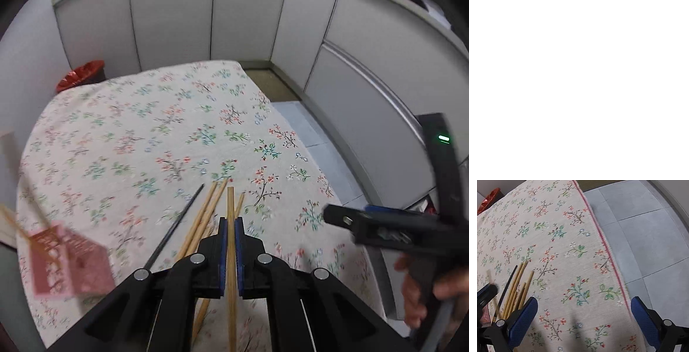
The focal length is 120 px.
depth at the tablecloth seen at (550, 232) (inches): 9
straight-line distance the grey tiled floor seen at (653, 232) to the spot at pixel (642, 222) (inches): 3
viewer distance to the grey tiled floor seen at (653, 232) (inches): 19
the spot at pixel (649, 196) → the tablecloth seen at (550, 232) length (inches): 25
